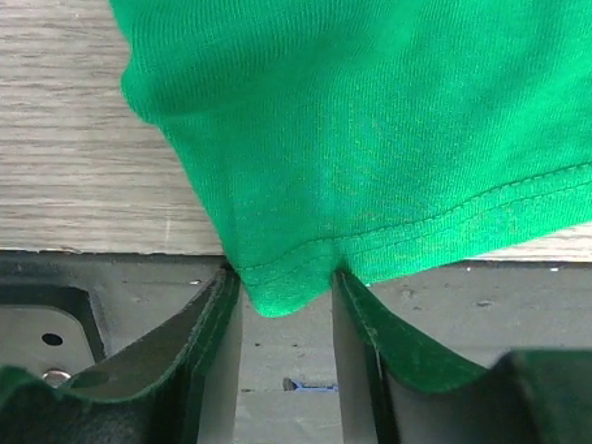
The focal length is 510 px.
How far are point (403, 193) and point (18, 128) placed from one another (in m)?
0.091

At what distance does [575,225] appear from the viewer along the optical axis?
139 mm

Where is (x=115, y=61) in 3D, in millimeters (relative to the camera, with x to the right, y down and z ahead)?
(-38, -34, 107)

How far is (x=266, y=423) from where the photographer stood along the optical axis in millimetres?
203

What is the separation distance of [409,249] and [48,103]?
94 mm

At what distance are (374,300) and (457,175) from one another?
0.036m

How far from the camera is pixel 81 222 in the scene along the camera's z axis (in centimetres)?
13.5

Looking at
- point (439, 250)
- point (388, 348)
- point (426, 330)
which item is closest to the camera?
point (388, 348)

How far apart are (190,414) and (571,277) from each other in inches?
5.17

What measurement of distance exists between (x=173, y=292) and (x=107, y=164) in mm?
47

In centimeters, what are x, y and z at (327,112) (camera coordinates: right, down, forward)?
(0.7, -2.4, 11.1)

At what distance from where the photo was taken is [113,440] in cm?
4.5

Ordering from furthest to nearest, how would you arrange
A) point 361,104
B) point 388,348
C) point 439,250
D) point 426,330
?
point 426,330, point 439,250, point 361,104, point 388,348

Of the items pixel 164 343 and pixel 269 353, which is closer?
pixel 164 343

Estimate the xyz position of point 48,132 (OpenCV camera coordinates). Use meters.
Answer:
(-0.057, -0.021, 0.117)

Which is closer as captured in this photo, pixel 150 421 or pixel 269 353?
pixel 150 421

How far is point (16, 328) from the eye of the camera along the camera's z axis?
15.6 cm

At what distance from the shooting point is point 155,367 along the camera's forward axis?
0.252ft

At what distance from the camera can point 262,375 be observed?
0.181 m

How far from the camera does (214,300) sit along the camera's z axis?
114mm

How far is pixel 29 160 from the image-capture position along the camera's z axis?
0.122 meters

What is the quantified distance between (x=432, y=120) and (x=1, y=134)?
0.323ft
